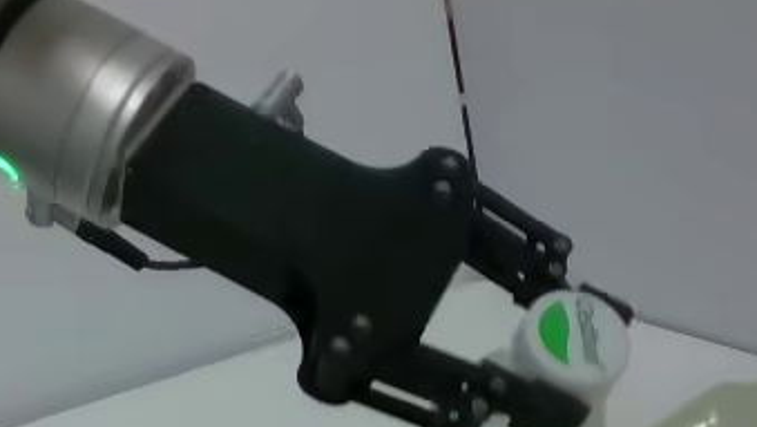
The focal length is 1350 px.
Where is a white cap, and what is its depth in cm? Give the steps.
Position in the image: (572, 338)
Endpoints: (523, 320), (626, 363)
Apparent size = sqrt((626 - 523)^2 + (363 - 320)^2) = 112 px
Actual size: about 3.4 cm
Depth = focal length * actual size / apparent size = 1350 * 3.4 / 112 = 41.0 cm
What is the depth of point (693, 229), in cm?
76.2
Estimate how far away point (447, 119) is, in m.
0.95
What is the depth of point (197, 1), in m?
0.86
